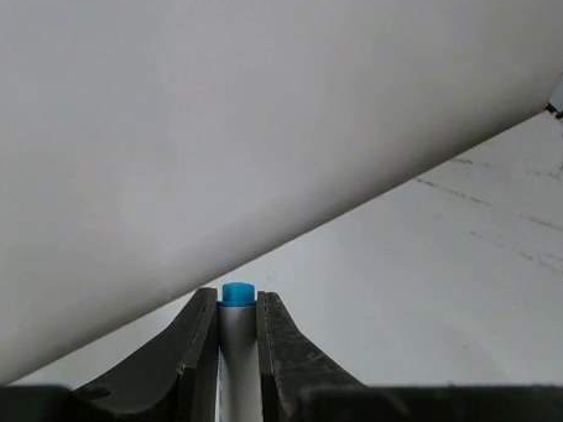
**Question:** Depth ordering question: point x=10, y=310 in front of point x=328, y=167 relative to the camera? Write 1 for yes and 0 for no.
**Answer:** 1

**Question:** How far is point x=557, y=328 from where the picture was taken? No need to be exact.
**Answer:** 32 centimetres

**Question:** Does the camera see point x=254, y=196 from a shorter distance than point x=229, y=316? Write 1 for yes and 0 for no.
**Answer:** 0

